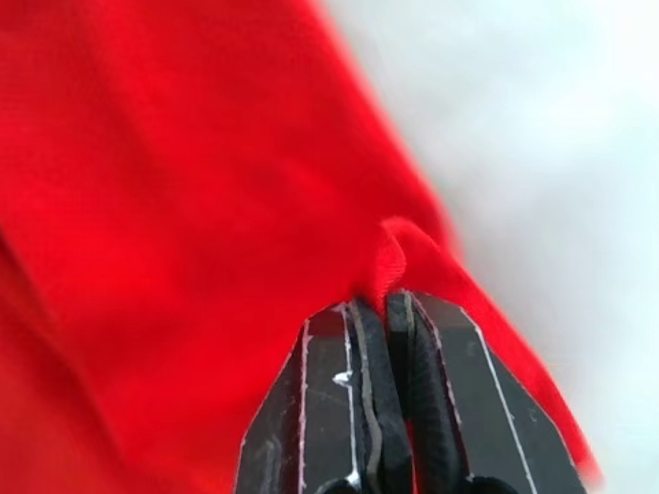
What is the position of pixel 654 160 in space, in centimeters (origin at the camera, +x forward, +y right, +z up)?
(13.6, 8.3, 2.2)

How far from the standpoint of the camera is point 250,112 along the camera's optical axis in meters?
0.112

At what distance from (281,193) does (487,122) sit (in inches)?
2.04

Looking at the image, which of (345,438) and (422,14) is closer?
(345,438)

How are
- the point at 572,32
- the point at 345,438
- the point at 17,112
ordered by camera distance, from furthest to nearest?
the point at 572,32 > the point at 17,112 > the point at 345,438

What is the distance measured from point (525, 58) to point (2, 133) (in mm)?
115

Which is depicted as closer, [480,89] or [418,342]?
[418,342]

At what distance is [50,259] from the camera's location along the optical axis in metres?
0.105

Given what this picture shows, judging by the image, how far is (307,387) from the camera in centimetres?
6.7

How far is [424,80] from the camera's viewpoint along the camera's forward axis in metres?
0.122

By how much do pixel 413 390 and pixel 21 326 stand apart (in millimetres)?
81

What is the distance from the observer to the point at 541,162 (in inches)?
5.08

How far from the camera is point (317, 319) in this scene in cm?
8.0

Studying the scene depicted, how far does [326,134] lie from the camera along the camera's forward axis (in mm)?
112

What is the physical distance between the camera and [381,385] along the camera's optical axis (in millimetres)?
69

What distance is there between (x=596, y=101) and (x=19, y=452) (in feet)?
0.502

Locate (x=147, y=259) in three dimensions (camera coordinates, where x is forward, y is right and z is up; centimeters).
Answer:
(11.0, -3.8, -0.3)

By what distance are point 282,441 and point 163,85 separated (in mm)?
79

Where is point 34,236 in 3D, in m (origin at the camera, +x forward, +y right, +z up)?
(0.105, -0.058, 0.002)

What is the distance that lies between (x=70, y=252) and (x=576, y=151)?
0.386 feet

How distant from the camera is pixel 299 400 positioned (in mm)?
66

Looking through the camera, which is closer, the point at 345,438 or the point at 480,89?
the point at 345,438

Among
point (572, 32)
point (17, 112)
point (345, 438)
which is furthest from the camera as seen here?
point (572, 32)
